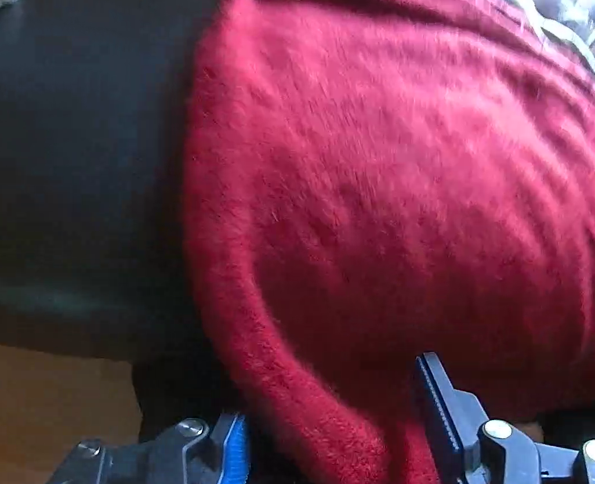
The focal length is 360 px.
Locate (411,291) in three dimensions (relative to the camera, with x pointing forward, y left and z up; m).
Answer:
(0.117, -0.039, -0.017)

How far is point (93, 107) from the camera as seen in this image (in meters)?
0.128

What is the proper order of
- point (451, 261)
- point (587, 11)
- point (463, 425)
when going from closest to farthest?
point (463, 425)
point (451, 261)
point (587, 11)

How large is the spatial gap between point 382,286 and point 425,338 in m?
0.030

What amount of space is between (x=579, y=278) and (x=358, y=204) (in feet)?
0.411

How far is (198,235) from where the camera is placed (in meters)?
0.107

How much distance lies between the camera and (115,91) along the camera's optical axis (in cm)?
13.4

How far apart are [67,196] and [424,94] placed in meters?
0.164

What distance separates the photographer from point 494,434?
0.210 ft

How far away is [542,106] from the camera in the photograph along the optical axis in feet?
0.676

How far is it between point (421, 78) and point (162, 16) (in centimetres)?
14.7

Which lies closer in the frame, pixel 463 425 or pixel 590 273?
pixel 463 425

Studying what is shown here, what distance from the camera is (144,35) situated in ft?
0.497

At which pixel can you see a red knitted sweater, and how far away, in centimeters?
(408, 149), 13.2 centimeters

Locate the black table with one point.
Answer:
[31,121]

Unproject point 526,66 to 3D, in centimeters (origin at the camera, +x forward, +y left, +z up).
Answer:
(21.7, -17.7, 14.5)

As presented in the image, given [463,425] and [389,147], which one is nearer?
[463,425]

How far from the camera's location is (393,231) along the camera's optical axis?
11.6 centimetres

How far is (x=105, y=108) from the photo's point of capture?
5.10 inches
